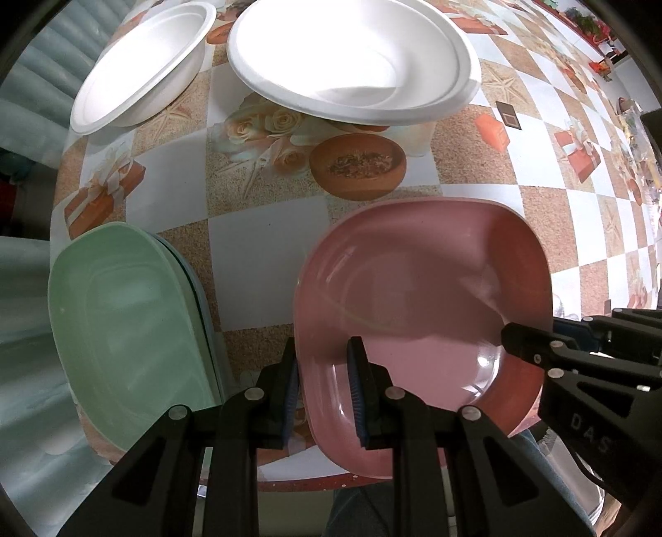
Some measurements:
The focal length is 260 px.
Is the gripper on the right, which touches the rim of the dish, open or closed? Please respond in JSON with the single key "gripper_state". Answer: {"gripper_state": "open"}
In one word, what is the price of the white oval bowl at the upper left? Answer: Unknown
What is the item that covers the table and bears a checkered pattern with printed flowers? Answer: It is a tablecloth.
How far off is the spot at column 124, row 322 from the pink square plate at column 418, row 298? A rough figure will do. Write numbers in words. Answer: nineteen centimetres
